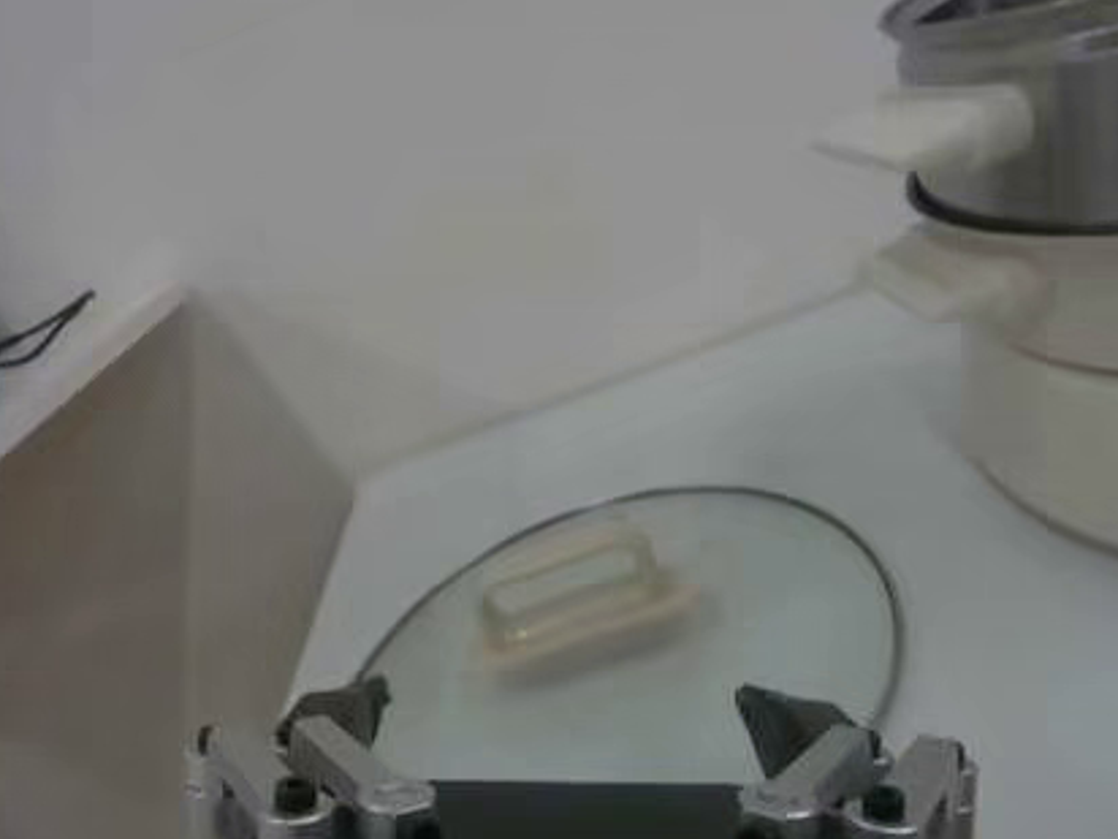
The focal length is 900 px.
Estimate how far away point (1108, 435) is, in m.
0.34
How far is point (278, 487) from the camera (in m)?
0.76
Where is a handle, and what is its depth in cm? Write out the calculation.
Pixel: (934, 128)
Endpoints: (825, 134), (1031, 126)
Span in pixels = √((1031 - 825)² + (134 - 126)²) = 206 px
True span ≈ 7.6 cm
Distance from the camera = focal length · true span / span in pixels = 900 · 7.6 / 206 = 33.2 cm
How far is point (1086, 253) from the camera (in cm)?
30.0
